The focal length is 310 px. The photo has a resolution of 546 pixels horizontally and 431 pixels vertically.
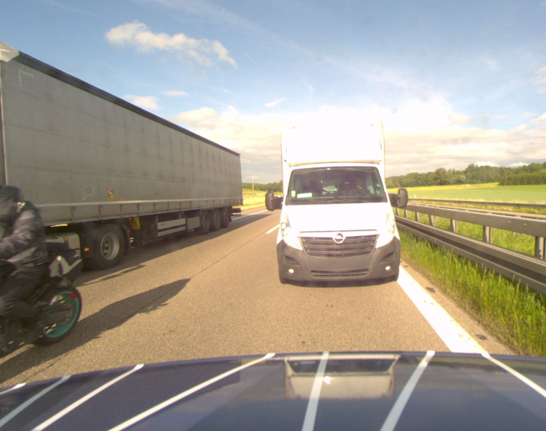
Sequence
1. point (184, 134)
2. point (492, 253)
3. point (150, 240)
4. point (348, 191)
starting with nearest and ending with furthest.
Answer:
point (492, 253)
point (348, 191)
point (150, 240)
point (184, 134)

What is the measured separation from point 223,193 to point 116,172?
24.7 feet

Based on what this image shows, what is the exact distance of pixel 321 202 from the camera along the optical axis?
681 cm

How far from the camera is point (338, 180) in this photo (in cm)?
691

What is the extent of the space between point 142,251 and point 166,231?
3.14 feet

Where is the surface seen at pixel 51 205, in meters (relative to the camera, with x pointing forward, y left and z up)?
(6.39, 3.88, 0.20)

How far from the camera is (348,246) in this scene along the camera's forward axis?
4666 mm

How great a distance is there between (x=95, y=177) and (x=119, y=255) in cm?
187

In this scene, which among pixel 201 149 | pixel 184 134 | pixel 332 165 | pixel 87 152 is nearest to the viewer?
pixel 332 165

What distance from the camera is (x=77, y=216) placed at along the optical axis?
22.0ft

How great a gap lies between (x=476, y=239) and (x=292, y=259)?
356 cm

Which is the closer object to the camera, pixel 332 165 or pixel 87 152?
pixel 332 165

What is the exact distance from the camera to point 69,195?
6.54m

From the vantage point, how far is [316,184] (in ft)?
21.7

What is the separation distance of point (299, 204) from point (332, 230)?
951 millimetres

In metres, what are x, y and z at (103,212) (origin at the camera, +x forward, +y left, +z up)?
(7.45, 3.53, 0.09)

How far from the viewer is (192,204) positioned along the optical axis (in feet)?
38.9

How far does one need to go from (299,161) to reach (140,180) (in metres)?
4.86

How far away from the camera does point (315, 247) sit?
447 centimetres

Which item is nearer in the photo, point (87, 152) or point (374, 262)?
point (374, 262)

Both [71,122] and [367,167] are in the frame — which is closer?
[367,167]

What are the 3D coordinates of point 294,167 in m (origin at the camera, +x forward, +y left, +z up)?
(5.79, -0.45, 0.91)

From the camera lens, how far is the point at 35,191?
5899 millimetres
